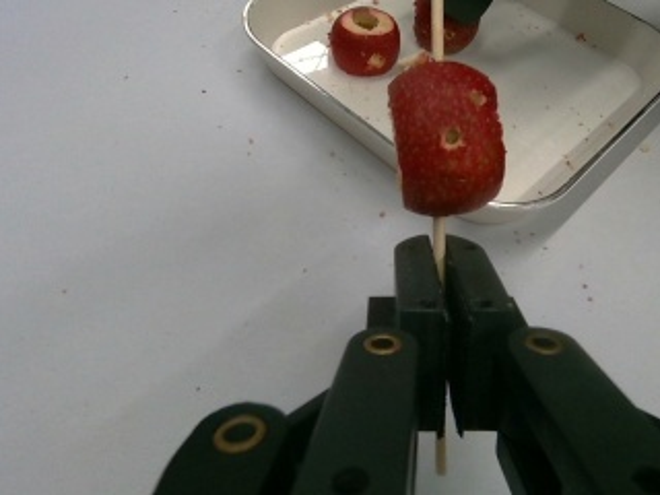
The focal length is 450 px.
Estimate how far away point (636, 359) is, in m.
0.135
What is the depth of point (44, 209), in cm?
14.3
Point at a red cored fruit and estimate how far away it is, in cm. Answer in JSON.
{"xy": [364, 34], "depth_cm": 17.5}
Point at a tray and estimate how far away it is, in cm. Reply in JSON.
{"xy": [582, 67], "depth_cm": 21.0}
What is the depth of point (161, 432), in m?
0.112
